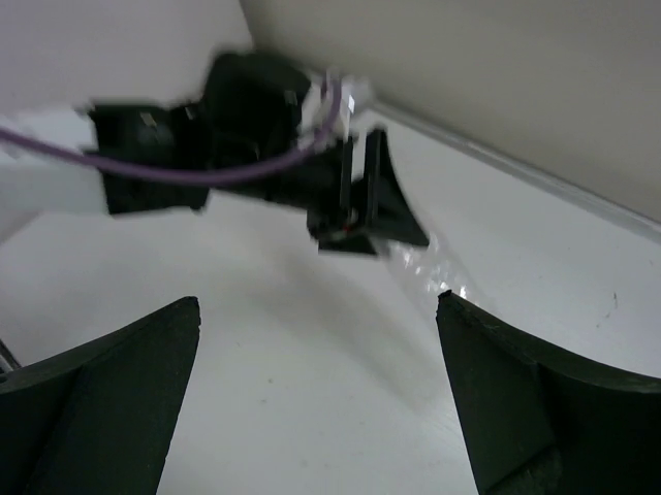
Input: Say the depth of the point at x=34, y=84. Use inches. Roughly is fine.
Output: 25 inches
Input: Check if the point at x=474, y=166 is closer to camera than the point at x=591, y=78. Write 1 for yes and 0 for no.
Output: 0
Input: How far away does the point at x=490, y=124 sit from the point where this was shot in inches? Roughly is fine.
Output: 27 inches
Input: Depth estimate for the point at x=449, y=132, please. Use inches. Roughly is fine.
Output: 29 inches
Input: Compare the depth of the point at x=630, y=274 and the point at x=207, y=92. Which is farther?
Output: the point at x=630, y=274
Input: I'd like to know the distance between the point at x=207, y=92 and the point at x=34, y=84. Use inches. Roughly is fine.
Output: 21 inches
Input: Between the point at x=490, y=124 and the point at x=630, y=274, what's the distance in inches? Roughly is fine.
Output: 12 inches
